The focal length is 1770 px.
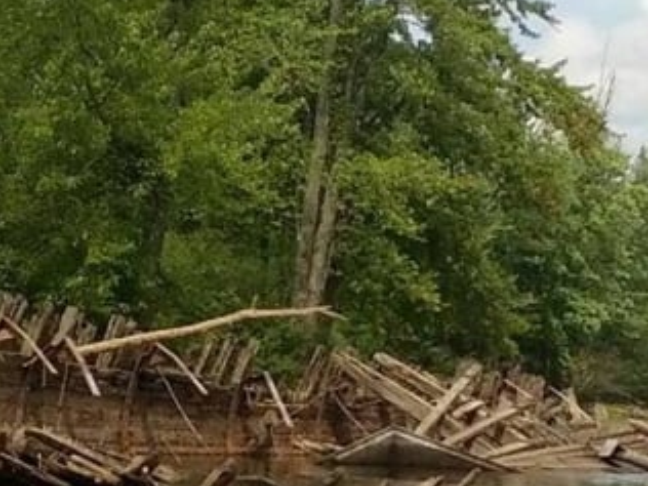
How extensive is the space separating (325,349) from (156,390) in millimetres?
8282

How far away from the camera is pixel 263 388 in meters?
37.1

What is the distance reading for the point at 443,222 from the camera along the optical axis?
1871 inches

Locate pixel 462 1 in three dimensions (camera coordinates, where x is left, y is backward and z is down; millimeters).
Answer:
(-3760, -48055, -6573)

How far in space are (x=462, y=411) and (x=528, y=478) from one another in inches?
87.4

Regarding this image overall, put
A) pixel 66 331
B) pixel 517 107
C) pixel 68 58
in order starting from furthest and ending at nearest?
pixel 517 107
pixel 68 58
pixel 66 331

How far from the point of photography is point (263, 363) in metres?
42.5

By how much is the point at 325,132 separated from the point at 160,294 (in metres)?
7.60

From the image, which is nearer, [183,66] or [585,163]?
[183,66]

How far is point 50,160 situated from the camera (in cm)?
4040

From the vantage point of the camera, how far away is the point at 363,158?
45597 mm

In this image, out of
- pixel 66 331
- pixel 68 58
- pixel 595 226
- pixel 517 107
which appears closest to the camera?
pixel 66 331

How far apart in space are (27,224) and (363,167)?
884 cm

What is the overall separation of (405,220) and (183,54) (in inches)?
293

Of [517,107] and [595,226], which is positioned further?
[595,226]

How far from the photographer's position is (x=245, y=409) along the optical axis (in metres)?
36.2

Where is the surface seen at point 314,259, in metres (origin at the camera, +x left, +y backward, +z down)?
(0.24, -46.08, 0.43)

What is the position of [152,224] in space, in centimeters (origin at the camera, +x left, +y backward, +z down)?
(403, -4196, -43)

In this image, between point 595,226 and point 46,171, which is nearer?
point 46,171

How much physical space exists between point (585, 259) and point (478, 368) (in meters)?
33.7

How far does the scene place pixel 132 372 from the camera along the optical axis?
32.4m

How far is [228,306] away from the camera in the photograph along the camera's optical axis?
44.2 m

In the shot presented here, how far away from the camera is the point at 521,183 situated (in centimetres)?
4794
